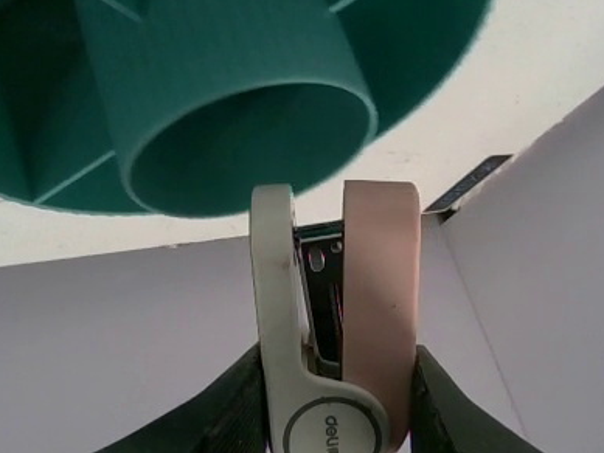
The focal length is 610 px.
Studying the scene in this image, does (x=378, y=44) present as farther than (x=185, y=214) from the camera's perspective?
Yes

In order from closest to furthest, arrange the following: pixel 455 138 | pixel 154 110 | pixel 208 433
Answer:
1. pixel 208 433
2. pixel 154 110
3. pixel 455 138

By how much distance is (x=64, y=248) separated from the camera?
1.498ft

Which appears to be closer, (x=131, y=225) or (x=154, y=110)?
(x=154, y=110)

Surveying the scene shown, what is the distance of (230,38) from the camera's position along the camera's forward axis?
128mm

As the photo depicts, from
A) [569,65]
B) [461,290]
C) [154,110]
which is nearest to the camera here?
[154,110]

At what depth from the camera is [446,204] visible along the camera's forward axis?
2.149 feet

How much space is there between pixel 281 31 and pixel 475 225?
1.878 ft

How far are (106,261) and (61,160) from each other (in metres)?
0.358

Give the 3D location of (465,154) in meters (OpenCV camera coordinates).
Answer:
(0.147, -0.065, 0.541)

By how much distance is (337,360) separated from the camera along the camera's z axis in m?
0.122

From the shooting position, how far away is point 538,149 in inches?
23.05

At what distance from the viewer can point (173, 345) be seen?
1.706ft

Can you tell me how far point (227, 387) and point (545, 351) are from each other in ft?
1.863

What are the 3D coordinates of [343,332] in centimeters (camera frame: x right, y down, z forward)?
(0.8, 2.1, 11.8)

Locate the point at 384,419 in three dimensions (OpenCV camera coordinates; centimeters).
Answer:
(1.6, 3.9, 11.9)

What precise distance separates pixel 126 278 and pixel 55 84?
1.170ft

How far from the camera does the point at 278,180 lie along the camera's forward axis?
0.593ft

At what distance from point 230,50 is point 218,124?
6.2cm

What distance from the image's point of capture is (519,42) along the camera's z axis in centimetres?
38.7

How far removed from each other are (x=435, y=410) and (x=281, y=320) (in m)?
0.038

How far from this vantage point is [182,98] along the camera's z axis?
125 millimetres

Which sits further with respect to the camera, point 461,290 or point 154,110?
point 461,290
